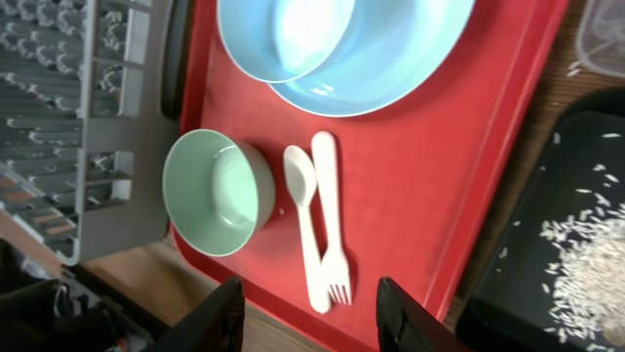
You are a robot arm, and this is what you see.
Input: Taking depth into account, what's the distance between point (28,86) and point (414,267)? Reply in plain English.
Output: Measured point to point, point (28,86) and point (414,267) are 600 mm apart.
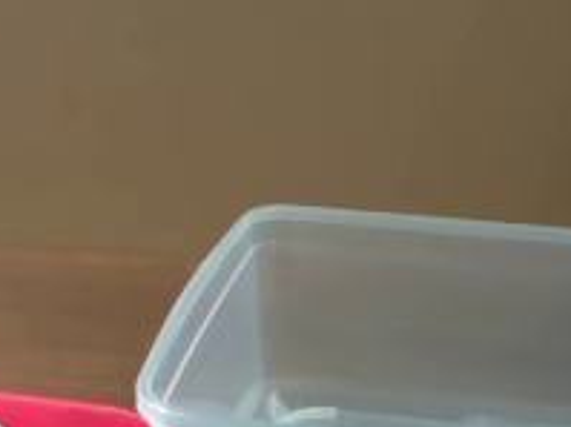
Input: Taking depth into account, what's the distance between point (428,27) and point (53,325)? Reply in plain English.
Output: Measured point to point, point (428,27) and point (53,325) are 281 mm apart.
